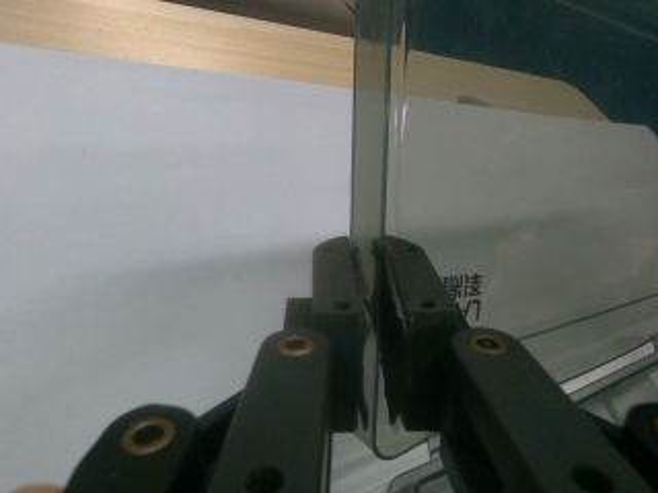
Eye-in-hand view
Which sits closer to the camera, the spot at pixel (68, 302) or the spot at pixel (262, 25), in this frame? The spot at pixel (68, 302)
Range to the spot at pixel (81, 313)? 13.1 centimetres
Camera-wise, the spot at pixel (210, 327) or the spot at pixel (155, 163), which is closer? The spot at pixel (210, 327)
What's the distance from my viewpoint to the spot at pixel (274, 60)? 30.5 centimetres
